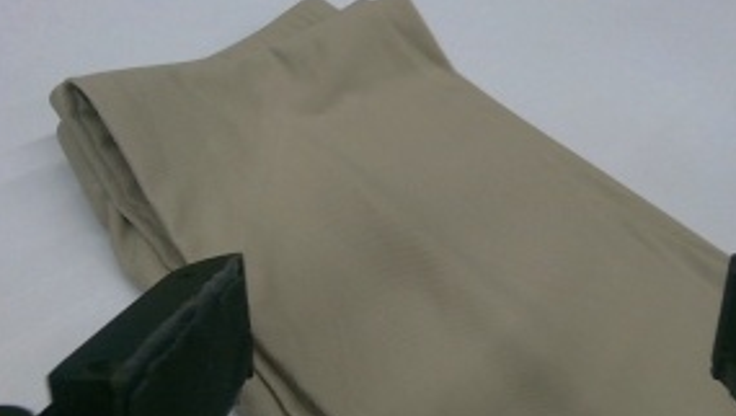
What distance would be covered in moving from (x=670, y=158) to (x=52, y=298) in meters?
0.244

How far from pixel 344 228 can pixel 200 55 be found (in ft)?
0.404

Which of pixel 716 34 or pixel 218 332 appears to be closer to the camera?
pixel 218 332

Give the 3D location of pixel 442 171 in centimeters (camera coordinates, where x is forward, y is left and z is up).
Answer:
(21.5, -2.9, 1.4)

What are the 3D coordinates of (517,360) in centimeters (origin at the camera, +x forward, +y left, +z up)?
(16.3, -4.5, -4.6)

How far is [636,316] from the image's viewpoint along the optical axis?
0.177 metres

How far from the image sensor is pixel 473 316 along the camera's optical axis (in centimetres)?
17.3

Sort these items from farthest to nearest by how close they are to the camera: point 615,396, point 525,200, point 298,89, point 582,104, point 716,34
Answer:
1. point 716,34
2. point 582,104
3. point 298,89
4. point 525,200
5. point 615,396

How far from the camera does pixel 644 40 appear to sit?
309 mm

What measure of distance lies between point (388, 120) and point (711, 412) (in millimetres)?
156

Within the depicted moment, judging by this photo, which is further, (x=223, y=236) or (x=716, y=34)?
(x=716, y=34)

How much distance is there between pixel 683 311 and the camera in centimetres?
18.0

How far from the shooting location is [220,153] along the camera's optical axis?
0.691 feet

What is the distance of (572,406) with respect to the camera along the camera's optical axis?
6.05 inches

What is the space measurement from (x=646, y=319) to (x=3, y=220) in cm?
21.4

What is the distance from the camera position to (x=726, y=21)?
0.333 metres

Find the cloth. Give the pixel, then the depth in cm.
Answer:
(429, 246), 19.0 cm

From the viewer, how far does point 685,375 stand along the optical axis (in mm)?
163
